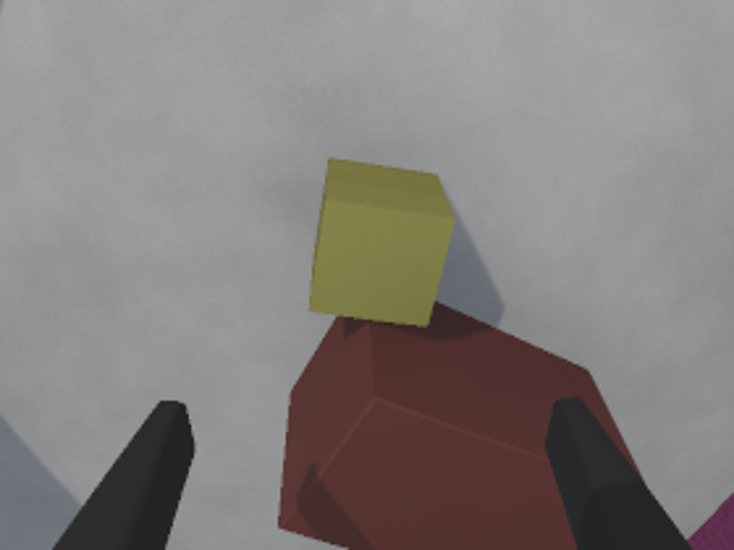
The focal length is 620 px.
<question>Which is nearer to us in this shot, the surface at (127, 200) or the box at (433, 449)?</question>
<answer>The box at (433, 449)</answer>
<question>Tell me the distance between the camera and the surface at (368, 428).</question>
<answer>15.3 centimetres</answer>
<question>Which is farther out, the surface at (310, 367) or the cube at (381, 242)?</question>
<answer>The surface at (310, 367)</answer>
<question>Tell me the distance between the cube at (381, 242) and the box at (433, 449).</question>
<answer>5.6 centimetres</answer>
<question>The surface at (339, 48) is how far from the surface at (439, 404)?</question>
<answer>10.4 centimetres</answer>
